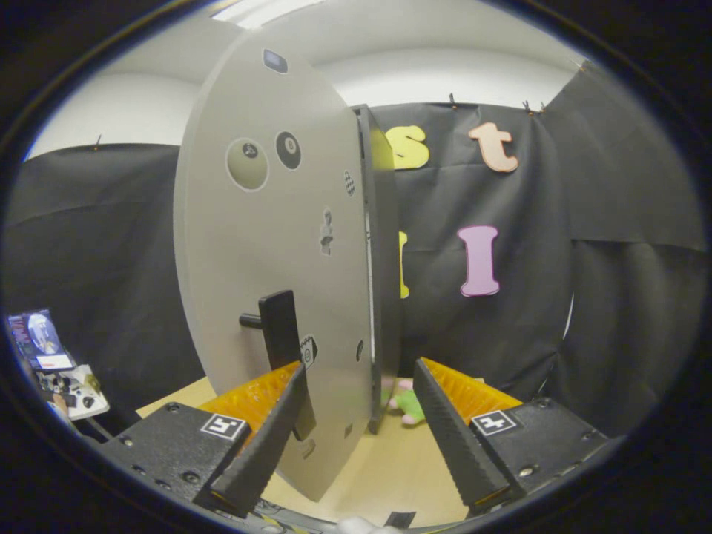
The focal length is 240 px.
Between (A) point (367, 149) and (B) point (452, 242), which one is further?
(B) point (452, 242)

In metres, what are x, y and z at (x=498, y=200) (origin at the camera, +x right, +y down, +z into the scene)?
(0.600, -0.320, 0.835)

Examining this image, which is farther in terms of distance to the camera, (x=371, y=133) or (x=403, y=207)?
(x=403, y=207)

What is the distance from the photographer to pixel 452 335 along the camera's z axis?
0.936 m

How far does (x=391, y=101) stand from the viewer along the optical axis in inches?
36.57

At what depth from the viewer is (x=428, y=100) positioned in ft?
2.859

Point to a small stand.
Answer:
[70, 386]

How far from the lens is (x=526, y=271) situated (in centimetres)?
81.9

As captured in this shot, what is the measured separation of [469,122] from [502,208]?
1.686 ft

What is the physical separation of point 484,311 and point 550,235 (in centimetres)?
49.2

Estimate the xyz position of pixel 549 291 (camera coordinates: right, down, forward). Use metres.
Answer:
(0.845, 0.120, 0.778)

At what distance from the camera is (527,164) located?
761mm

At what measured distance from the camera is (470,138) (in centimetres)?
84.1

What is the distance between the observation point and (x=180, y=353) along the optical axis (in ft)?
3.276

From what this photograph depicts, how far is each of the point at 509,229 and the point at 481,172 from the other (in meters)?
0.304

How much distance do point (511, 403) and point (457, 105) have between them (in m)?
1.325

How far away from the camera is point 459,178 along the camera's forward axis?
88.3 cm
